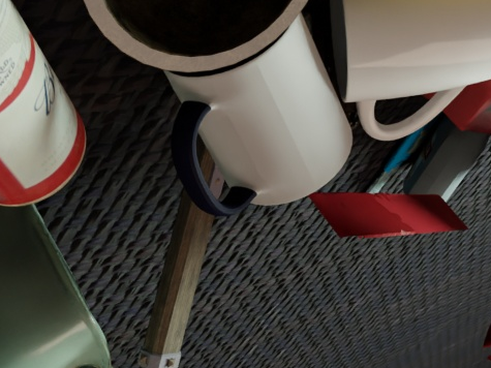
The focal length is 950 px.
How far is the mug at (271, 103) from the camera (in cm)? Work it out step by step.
Opposite edges: (193, 200), (352, 130)
Actual size ≈ 9.4 cm
Apparent size = √((352 - 193)² + (200 - 130)²) = 174 px
Depth = focal length · actual size / apparent size = 950 · 9.4 / 174 = 51.3 cm
